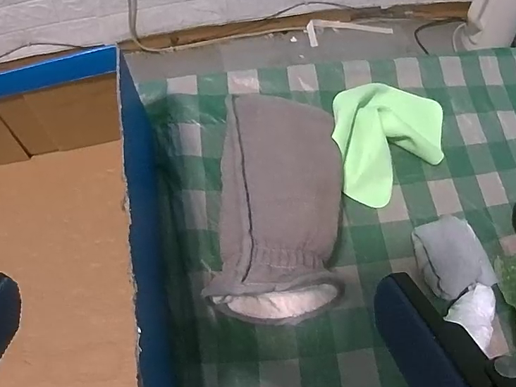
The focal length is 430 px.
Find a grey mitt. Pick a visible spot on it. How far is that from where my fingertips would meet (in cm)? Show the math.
Where the fingertips would meet: pixel (194, 262), depth ≈ 13.1 cm
Grey mitt: pixel (279, 204), depth ≈ 29.5 cm
Forward = object depth - fingertip depth = 29.5 - 13.1 = 16.4 cm
Right of the fingertips ≈ 5.9 cm
Down from the fingertips ≈ 0.3 cm
Straight-line distance = √(forward² + right² + down²) = √(16.4² + 5.9² + 0.3²) = 17.4 cm
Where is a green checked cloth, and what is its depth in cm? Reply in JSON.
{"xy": [515, 113], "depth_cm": 39.1}
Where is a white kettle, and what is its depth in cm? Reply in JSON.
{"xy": [498, 0], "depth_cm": 76.6}
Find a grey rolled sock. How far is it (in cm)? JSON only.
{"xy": [448, 254], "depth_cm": 28.7}
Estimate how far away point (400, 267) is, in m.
0.320
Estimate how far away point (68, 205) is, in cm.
37.4
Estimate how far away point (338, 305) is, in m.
0.305
